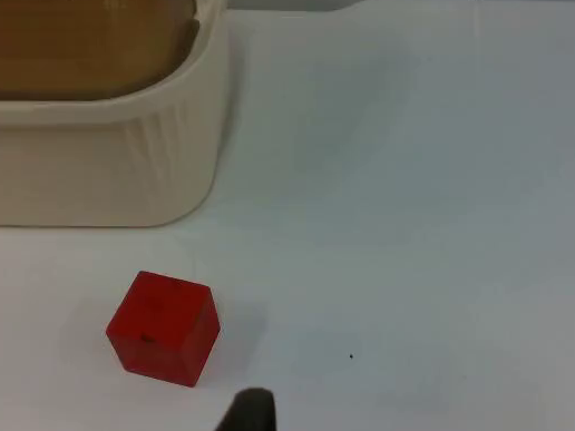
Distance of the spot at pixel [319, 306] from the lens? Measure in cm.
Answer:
Approximately 48.3 centimetres.
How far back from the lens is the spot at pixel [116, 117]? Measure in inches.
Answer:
Approximately 17.3 inches.
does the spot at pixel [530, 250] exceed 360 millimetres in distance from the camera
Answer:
Yes.
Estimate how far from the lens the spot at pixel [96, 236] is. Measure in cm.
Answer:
Approximately 54.2 centimetres.
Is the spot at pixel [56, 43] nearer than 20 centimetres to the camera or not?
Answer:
No.
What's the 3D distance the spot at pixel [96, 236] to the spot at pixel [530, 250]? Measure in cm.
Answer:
Approximately 33.5 centimetres.
